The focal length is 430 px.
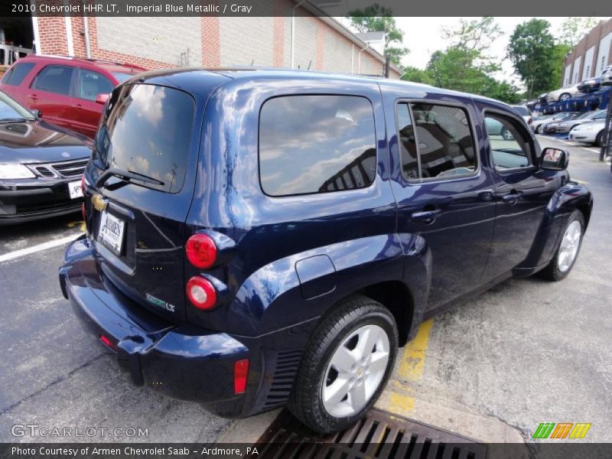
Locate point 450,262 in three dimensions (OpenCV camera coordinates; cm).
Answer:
(92, 21, 273)

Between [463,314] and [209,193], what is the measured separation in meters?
2.71

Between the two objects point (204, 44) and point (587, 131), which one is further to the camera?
point (587, 131)

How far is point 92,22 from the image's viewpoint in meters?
10.8

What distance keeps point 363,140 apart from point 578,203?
2856mm

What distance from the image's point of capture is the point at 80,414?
2.35 metres

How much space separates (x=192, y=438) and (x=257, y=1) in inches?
772

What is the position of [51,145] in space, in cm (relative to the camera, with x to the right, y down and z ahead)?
(-295, -97, 499)

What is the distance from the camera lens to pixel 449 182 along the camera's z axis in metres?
2.62

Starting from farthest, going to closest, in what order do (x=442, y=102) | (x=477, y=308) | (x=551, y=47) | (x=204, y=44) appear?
1. (x=551, y=47)
2. (x=204, y=44)
3. (x=477, y=308)
4. (x=442, y=102)

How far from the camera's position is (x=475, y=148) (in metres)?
2.88

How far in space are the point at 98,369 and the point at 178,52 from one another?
13.8 metres

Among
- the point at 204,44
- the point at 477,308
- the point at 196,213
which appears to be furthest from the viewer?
the point at 204,44

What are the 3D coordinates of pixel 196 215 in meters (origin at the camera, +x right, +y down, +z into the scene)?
(-0.44, -0.06, 1.74)

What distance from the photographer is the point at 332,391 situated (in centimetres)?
214

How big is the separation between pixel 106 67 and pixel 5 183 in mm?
3703

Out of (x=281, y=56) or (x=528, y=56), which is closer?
(x=281, y=56)

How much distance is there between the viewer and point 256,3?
18.4 metres

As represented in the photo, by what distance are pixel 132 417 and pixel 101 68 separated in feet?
21.4

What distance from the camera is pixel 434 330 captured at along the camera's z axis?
133 inches

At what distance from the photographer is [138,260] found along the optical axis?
6.61 ft

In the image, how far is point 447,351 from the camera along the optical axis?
3096 mm

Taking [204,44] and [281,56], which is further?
[281,56]
